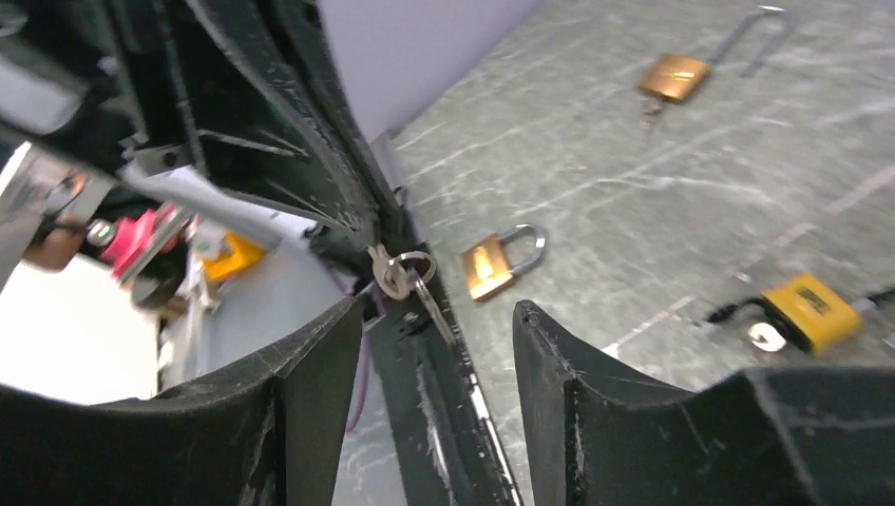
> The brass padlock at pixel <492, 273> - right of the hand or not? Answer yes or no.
yes
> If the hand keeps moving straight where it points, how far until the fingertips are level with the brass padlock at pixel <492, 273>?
~225 mm
